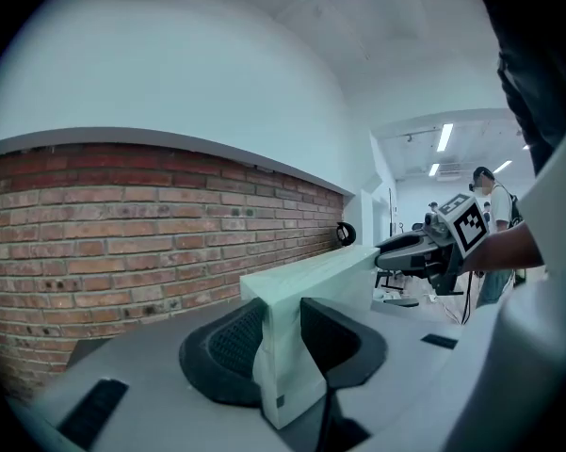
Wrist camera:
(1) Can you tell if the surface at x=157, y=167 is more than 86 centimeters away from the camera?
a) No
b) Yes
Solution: a)
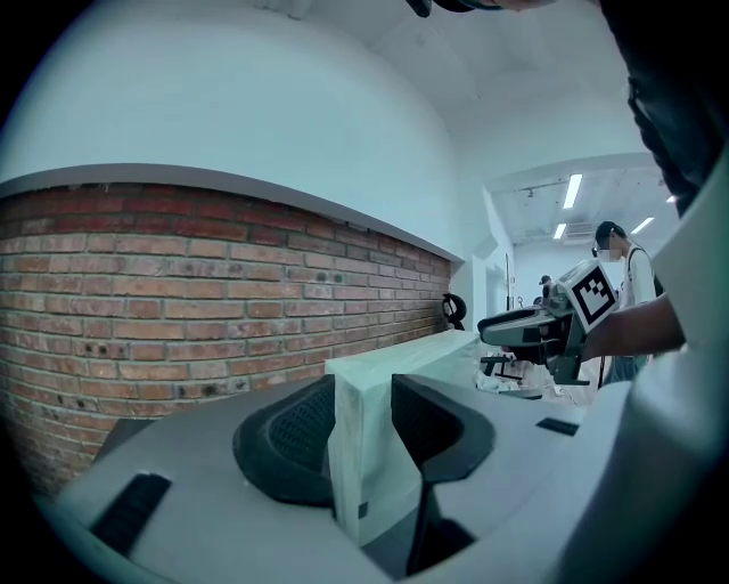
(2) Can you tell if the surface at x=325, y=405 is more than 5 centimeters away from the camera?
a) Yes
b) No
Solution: a)
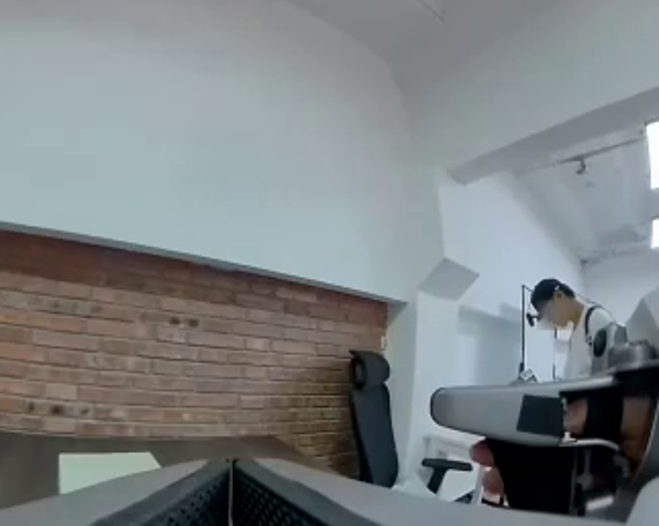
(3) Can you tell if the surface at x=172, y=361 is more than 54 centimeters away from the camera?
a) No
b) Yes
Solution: b)
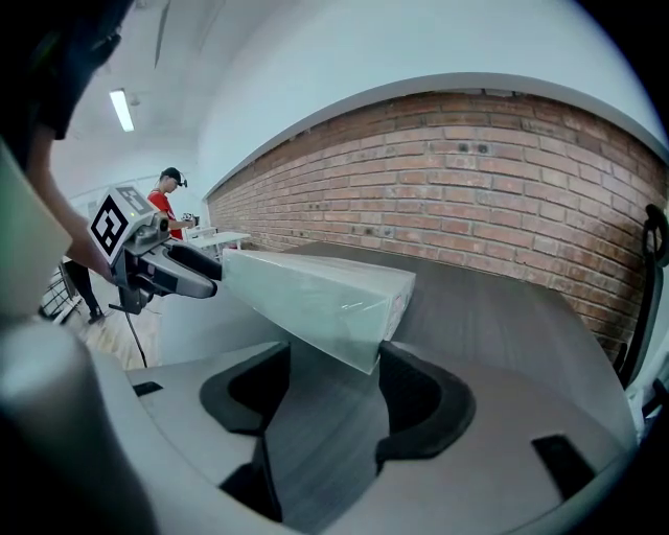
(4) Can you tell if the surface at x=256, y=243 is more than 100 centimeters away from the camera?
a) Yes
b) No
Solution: a)
